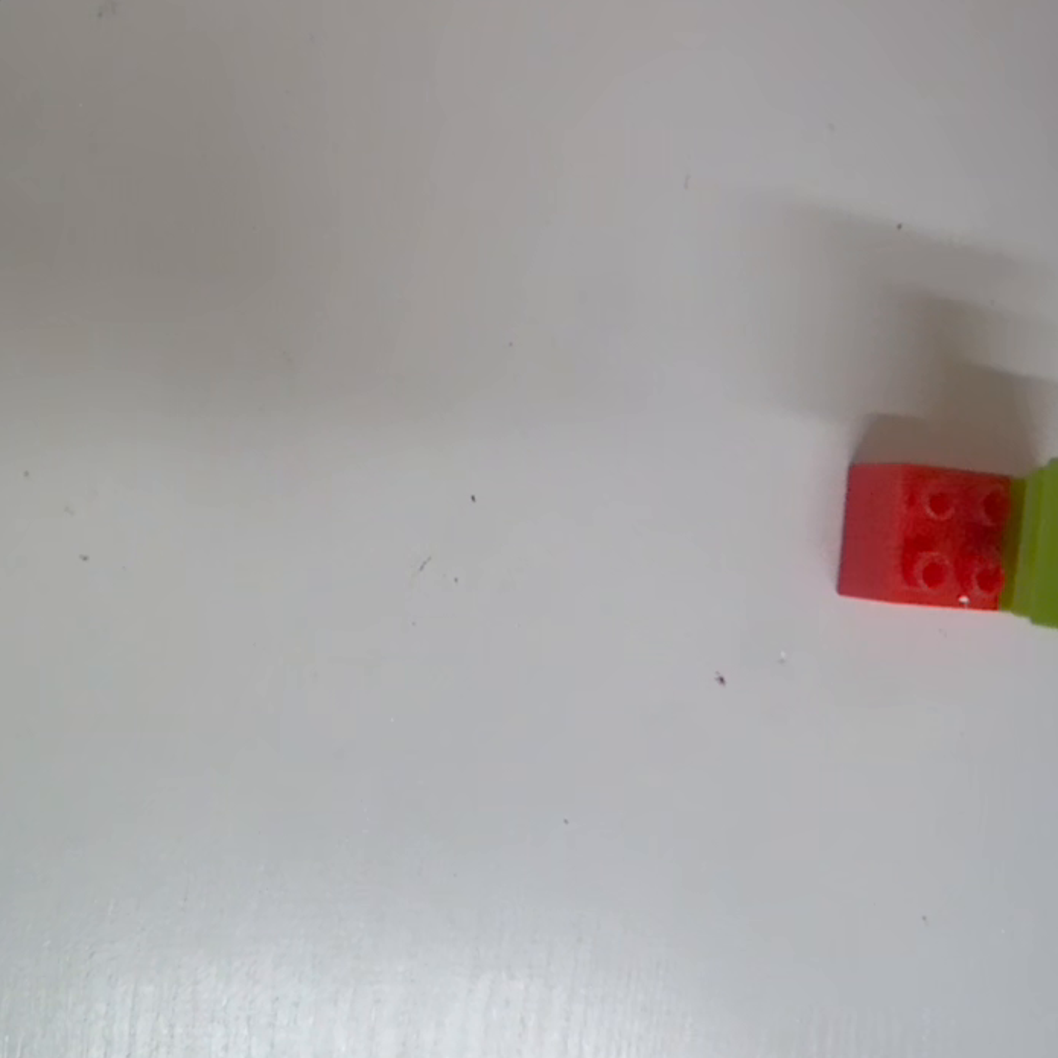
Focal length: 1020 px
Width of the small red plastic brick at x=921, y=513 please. Approximately 1.5 inches.
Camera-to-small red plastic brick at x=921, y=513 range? Approximately 9.5 inches.
